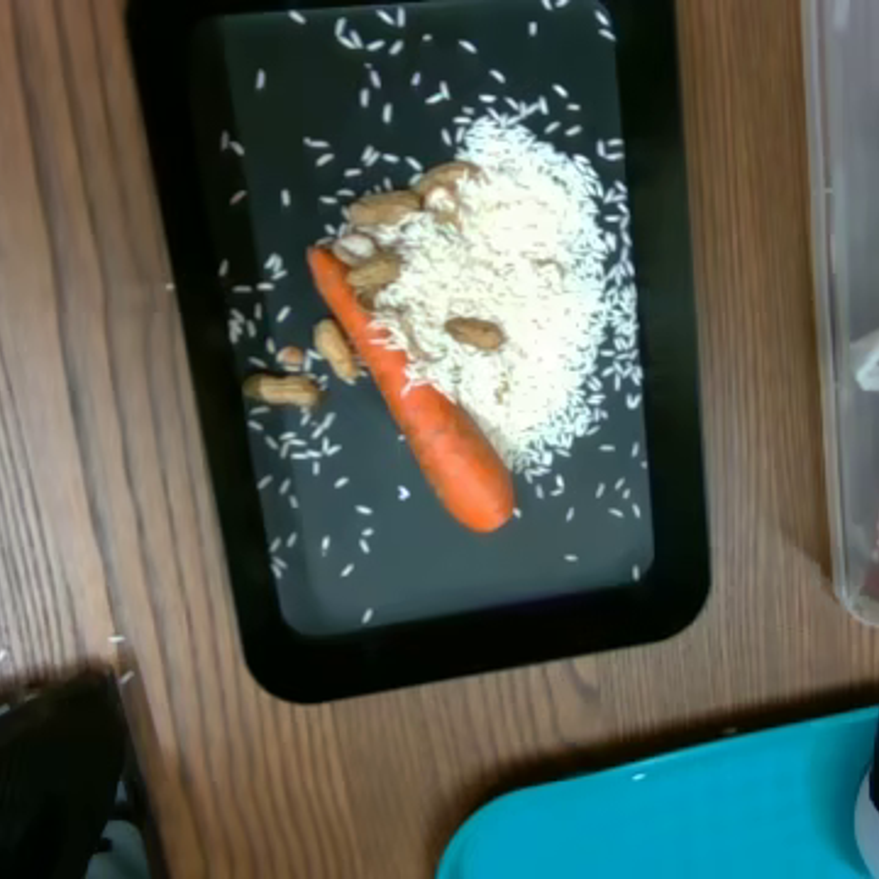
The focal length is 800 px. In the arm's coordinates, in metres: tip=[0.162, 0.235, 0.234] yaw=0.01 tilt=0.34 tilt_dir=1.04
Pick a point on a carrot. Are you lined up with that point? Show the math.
Carrot: at (462, 467)
Going straight down, the gripper lands at: (394, 430)
Error right in the image ~ 0.025 m
Error up in the image ~ -0.012 m
Image right, in the arm's axes = (cos(yaw), sin(yaw)) = (cos(0.01), sin(0.01)) = (1.000, 0.010)
Image up, in the arm's axes = (-sin(yaw), cos(yaw)) = (-0.010, 1.000)
Move = error right * image right + error up * image up = 0.025 * (1.000, 0.010) + (-0.012) * (-0.010, 1.000) = (0.025, -0.012) m
Target = tip + move = (0.162, 0.235) + (0.025, -0.012) = (0.187, 0.223) m
Length of the move = sqrt(0.025**2 + (-0.012)**2) = 0.028 m
Lined up (within 0.02 m)? 0.028 >= 0.02, so no
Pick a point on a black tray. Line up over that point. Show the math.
Black tray: at (550, 589)
Going straight down, the gripper lands at: (394, 430)
Error right in the image ~ 0.067 m
Error up in the image ~ -0.073 m
Image right, in the arm's axes = (cos(yaw), sin(yaw)) = (cos(0.01), sin(0.01)) = (1.000, 0.010)
Image up, in the arm's axes = (-sin(yaw), cos(yaw)) = (-0.010, 1.000)
Move = error right * image right + error up * image up = 0.067 * (1.000, 0.010) + (-0.073) * (-0.010, 1.000) = (0.068, -0.072) m
Target = tip + move = (0.162, 0.235) + (0.068, -0.072) = (0.230, 0.163) m
Length of the move = sqrt(0.068**2 + (-0.072)**2) = 0.099 m
Lined up to begin with (within 0.02 m)? 0.099 >= 0.02, so no
